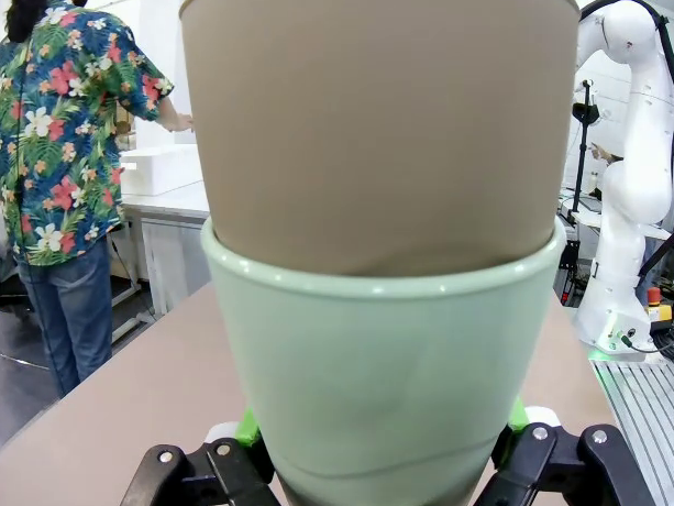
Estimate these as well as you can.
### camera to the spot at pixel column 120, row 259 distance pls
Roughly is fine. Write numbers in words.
Two hundred fifty-two centimetres.

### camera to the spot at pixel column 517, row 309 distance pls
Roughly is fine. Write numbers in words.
Six centimetres.

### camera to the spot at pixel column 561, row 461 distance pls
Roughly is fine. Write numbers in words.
Eight centimetres.

